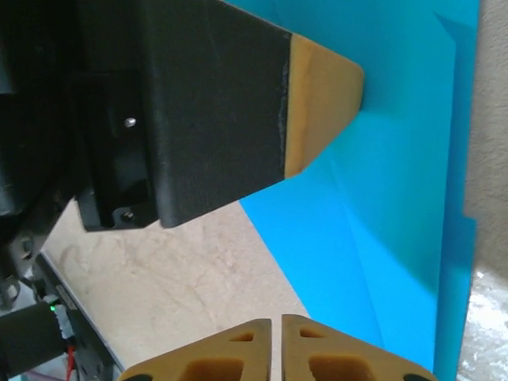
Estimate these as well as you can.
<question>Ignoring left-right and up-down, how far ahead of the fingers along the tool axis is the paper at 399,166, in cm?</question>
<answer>I'd say 4 centimeters.</answer>
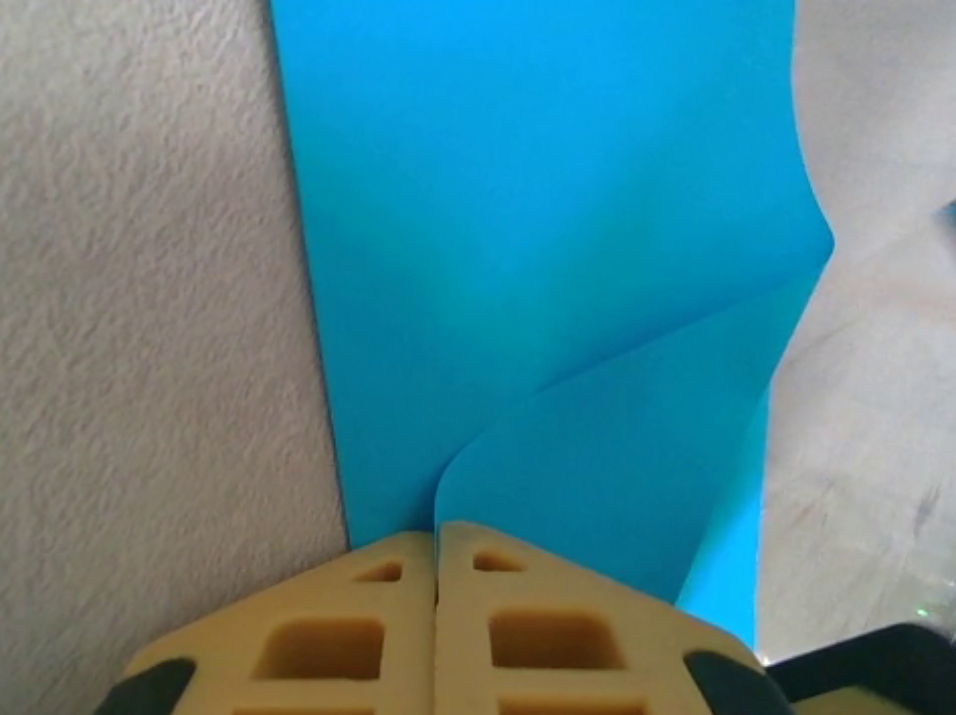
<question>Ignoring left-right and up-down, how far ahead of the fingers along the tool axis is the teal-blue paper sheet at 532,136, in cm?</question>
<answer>I'd say 2 centimeters.</answer>
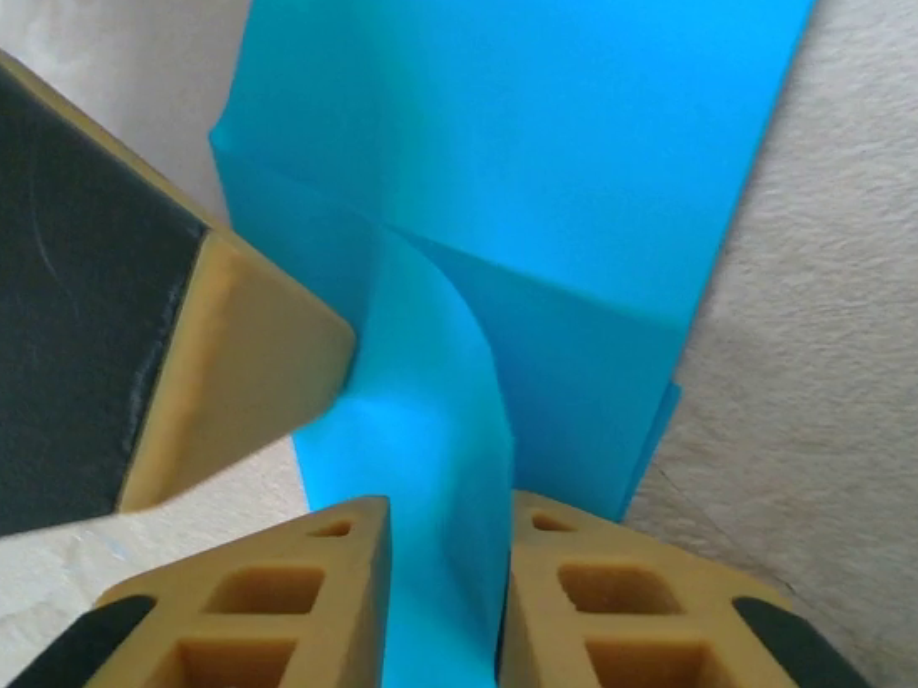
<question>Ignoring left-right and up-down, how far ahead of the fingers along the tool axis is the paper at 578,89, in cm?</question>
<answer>I'd say 2 centimeters.</answer>
